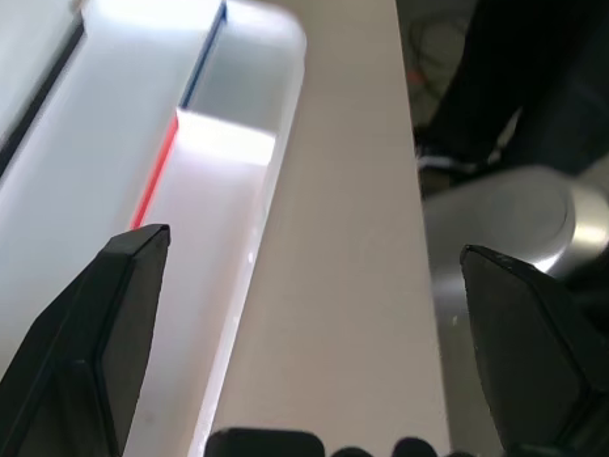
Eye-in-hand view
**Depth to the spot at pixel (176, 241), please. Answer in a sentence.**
The spot at pixel (176, 241) is at a depth of 171 millimetres.

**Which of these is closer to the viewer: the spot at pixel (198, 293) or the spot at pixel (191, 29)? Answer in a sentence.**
Between the spot at pixel (198, 293) and the spot at pixel (191, 29), the lens is nearest to the spot at pixel (198, 293).

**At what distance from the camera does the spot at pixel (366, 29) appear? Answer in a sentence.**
Seen from the camera, the spot at pixel (366, 29) lies at a depth of 235 millimetres.

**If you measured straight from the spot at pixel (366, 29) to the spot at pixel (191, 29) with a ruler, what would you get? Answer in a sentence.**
The vector from the spot at pixel (366, 29) to the spot at pixel (191, 29) has a length of 78 millimetres.

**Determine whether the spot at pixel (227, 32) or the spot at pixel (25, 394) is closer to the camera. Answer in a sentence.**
In the depth comparison of the spot at pixel (227, 32) and the spot at pixel (25, 394), the closer one is the spot at pixel (25, 394).

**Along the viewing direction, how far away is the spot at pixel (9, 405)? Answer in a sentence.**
In camera coordinates, the spot at pixel (9, 405) has a depth of 66 millimetres.

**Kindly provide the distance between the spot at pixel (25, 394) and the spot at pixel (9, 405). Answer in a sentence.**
The estimated distance from the spot at pixel (9, 405) to the spot at pixel (25, 394) is 2 millimetres.

